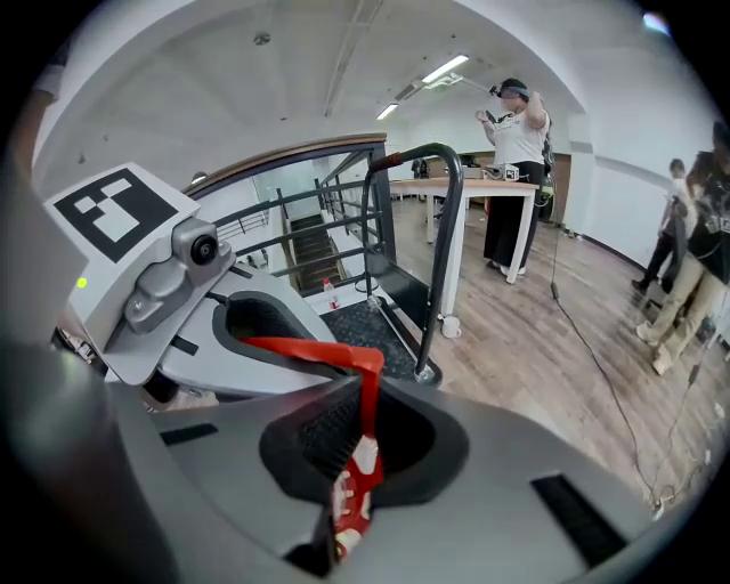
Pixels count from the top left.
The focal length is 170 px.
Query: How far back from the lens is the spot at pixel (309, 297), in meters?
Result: It's 1.055 m away.
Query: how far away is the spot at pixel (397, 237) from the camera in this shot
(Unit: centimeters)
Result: Maybe 248.6 cm.
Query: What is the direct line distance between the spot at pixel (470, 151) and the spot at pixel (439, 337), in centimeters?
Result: About 503.2 cm apart.
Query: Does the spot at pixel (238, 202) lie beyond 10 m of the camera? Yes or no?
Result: No.
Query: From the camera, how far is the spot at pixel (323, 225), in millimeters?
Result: Roughly 842 mm from the viewpoint.
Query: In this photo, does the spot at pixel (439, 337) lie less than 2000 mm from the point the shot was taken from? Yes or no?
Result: Yes.
